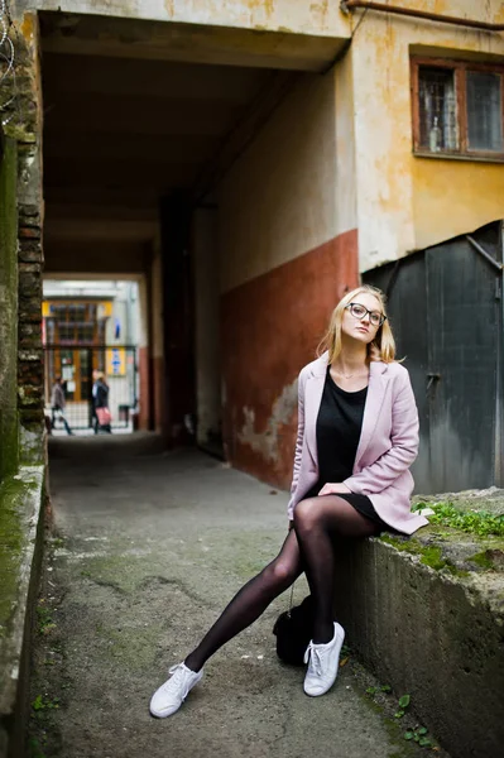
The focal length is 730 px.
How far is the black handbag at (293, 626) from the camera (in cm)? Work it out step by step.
Edges: (305, 597), (301, 667)
Physical size: about 31.6 cm
Size in the image = sqrt((305 - 301)^2 + (667 - 597)^2) = 70 px
Depth = focal length * physical size / size in the image = 730 * 31.6 / 70 = 329.5 cm
